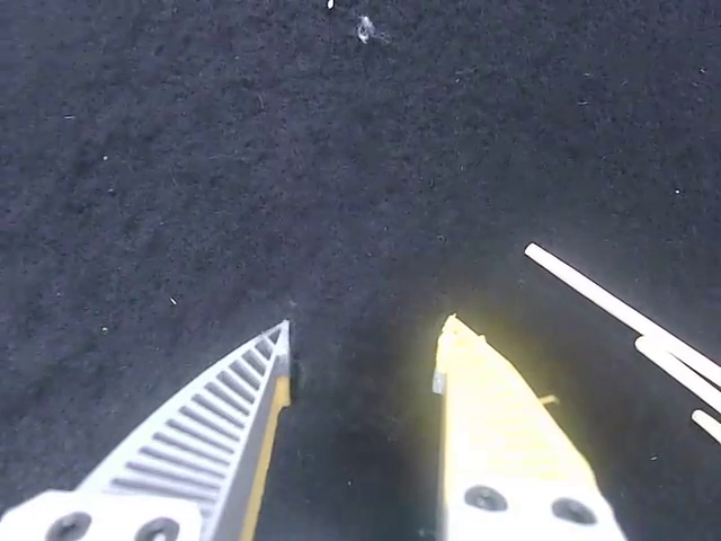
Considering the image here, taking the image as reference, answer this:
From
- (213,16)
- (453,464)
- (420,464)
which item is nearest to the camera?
(453,464)

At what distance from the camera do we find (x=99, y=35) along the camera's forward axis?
182mm

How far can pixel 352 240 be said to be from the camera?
176 millimetres

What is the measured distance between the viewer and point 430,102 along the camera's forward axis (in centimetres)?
19.0

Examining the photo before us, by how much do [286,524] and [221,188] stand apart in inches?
4.29

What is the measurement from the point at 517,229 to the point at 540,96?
0.178ft

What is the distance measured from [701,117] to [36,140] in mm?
245

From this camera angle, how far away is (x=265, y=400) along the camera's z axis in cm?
10.5

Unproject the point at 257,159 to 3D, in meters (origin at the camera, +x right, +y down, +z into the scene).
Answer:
(-0.031, -0.036, 0.179)

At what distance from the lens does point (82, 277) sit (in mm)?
164

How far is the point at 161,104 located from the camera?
179 mm

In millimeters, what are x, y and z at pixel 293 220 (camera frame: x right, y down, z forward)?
(-18, -15, 175)

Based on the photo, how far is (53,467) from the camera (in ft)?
0.499

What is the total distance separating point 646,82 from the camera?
20.2 centimetres

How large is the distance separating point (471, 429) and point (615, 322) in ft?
0.370

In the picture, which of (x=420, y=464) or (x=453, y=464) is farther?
(x=420, y=464)

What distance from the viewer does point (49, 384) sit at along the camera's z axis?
157 millimetres

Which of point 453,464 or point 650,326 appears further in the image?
point 650,326

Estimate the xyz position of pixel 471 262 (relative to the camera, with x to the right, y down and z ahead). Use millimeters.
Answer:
(43, 0, 179)

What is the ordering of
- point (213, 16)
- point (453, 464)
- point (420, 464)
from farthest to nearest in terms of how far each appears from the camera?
point (213, 16) → point (420, 464) → point (453, 464)

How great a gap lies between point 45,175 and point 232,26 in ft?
0.273

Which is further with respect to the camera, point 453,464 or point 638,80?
point 638,80

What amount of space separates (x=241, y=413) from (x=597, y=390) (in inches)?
5.12
